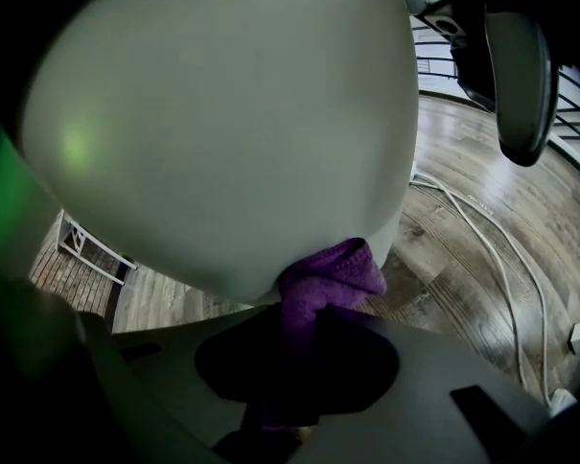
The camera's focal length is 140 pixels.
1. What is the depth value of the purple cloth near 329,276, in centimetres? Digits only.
10.5
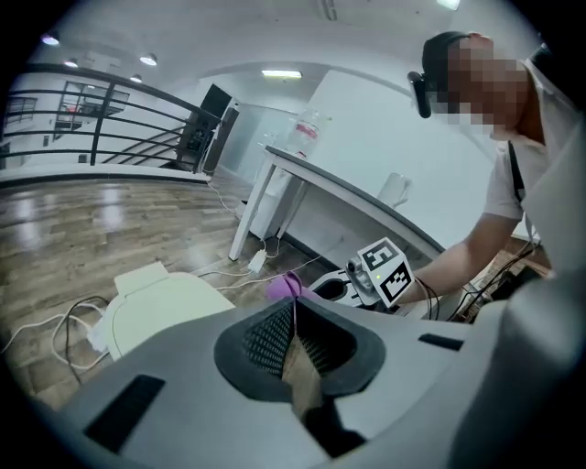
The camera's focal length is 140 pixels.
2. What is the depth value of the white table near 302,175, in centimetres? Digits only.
62.5
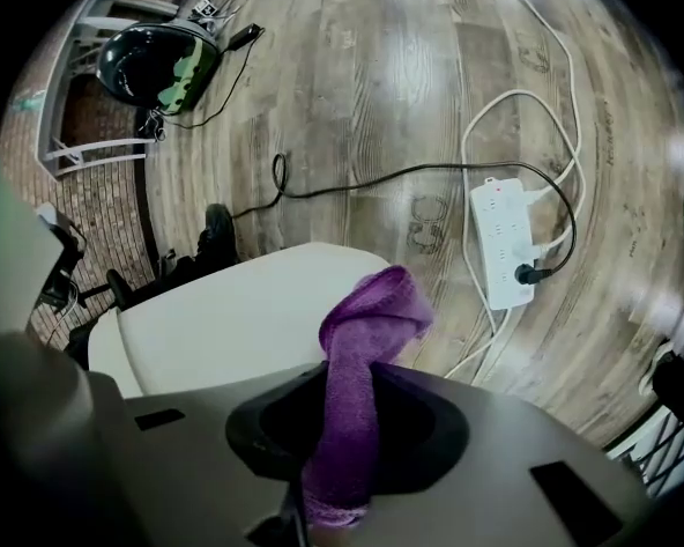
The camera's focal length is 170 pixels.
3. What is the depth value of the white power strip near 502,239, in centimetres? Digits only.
21.1
